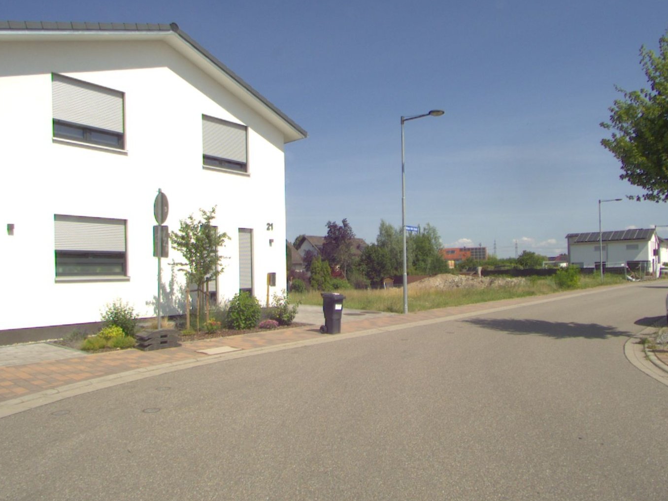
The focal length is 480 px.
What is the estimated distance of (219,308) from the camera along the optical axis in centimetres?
1249

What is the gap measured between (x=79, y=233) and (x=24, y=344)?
104 inches

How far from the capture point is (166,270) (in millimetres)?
12523

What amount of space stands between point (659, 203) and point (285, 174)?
405 inches

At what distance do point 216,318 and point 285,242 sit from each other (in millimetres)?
4863

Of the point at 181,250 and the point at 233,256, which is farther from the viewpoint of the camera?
the point at 233,256

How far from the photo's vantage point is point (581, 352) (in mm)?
9363

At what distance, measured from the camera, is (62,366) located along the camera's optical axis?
7491mm

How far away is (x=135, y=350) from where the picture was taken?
8.96 meters

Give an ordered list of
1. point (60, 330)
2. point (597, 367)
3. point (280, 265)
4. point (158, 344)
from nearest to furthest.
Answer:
point (597, 367) → point (158, 344) → point (60, 330) → point (280, 265)

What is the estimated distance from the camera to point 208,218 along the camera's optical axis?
44.7ft

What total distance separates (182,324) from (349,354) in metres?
5.01

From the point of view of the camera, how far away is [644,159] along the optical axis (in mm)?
10197

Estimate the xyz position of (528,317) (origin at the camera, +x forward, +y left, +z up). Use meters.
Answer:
(15.74, -6.25, -2.10)

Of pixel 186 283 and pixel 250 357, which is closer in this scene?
pixel 250 357

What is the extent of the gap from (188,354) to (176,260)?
474cm

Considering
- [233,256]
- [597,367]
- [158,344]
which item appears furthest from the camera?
[233,256]

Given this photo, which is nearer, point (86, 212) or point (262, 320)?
point (86, 212)

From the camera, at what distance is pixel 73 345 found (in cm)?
944

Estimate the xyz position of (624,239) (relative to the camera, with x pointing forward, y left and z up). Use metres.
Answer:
(78.36, -46.09, 1.65)

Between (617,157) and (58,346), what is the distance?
13284mm

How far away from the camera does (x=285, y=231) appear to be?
1598 centimetres

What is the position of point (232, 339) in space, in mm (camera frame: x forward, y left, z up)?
(10576, 2253, -1893)
